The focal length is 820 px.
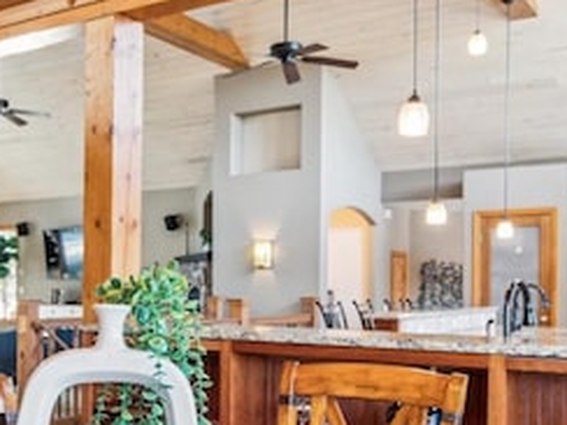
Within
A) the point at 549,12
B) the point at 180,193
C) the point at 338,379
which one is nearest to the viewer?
the point at 338,379

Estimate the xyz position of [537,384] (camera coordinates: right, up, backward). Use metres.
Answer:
(0.87, -0.61, -3.04)

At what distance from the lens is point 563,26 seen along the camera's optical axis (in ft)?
24.6

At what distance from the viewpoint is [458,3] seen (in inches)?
283

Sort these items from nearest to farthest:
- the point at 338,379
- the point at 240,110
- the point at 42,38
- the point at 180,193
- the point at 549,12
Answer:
the point at 338,379 < the point at 42,38 < the point at 549,12 < the point at 240,110 < the point at 180,193

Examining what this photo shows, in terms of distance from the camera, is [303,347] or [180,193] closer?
[303,347]

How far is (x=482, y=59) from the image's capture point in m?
8.06

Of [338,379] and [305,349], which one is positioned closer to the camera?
[338,379]

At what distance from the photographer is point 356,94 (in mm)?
8752

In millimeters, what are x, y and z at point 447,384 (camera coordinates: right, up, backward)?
(373, -406, -1997)

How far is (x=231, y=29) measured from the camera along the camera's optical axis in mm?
7874

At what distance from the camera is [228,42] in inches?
316

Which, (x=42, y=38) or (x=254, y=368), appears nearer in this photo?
(x=254, y=368)

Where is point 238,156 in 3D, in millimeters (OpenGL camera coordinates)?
(-509, 590, -8799)

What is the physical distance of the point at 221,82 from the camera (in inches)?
343

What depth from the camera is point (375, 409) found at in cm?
322

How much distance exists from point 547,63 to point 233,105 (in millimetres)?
2944

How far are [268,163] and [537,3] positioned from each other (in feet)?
9.46

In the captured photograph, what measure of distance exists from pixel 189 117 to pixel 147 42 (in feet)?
6.35

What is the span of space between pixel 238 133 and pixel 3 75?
296 cm

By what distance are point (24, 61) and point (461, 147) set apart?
4934 mm

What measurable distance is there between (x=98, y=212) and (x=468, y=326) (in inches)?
164

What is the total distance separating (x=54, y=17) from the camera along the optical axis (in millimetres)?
3973
